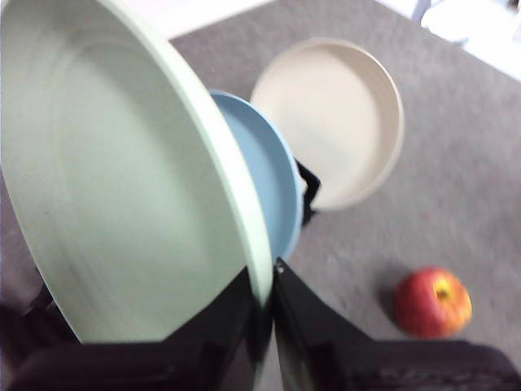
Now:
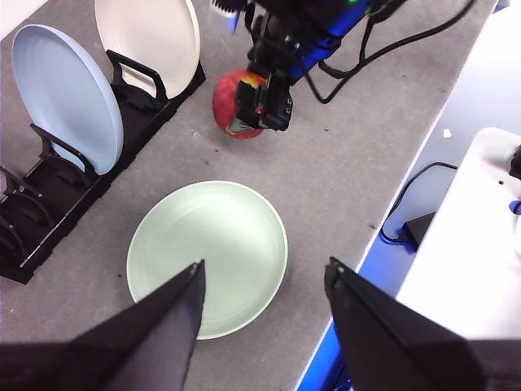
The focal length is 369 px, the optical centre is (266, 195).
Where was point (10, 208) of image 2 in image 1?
hidden
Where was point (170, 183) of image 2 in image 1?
hidden
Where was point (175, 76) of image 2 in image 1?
[329, 186]
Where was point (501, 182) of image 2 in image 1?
out of view
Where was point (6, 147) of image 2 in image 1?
hidden
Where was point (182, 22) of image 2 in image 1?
[368, 135]
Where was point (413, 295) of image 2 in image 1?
out of view
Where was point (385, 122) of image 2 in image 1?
out of view
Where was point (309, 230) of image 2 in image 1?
out of view
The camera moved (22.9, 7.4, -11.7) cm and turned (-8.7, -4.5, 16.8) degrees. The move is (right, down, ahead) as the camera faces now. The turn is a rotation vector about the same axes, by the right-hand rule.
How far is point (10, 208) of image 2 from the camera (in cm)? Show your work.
Match in image 1: hidden, so can't triangulate
Depth by eye: about 52.1 cm
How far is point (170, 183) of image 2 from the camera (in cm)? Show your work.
Match in image 1: hidden, so can't triangulate
Depth by eye: about 53.1 cm
